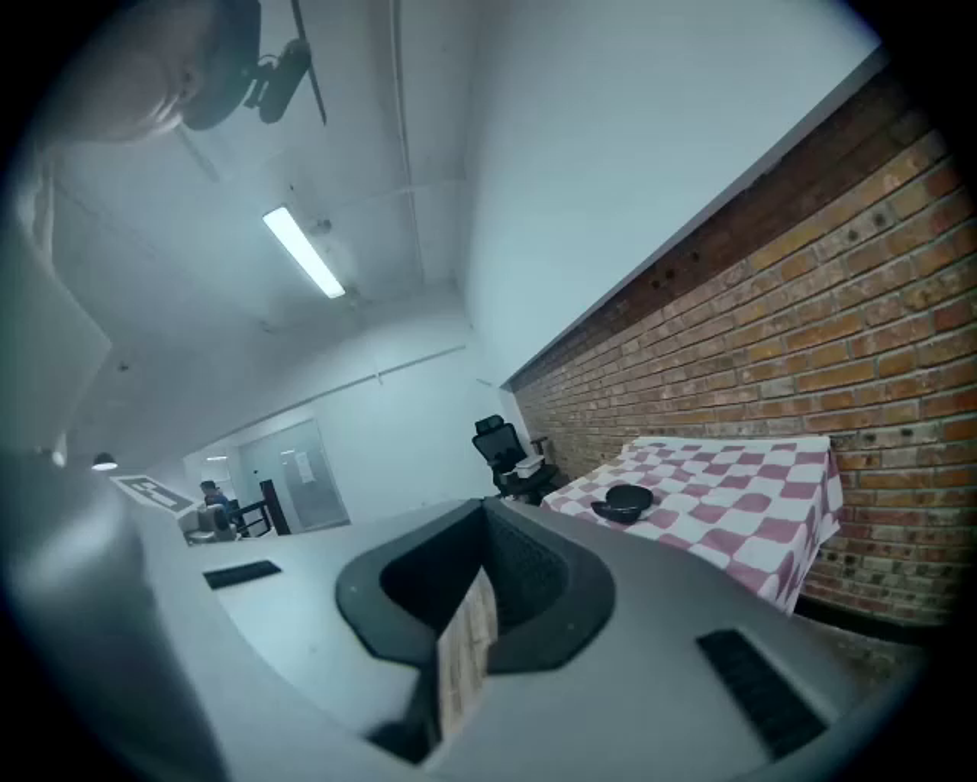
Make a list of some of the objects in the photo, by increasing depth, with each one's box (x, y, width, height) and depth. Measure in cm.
1. black bowl: [605, 484, 48, 29], 59.4 cm
2. black office chair: [472, 415, 85, 91], 247.3 cm

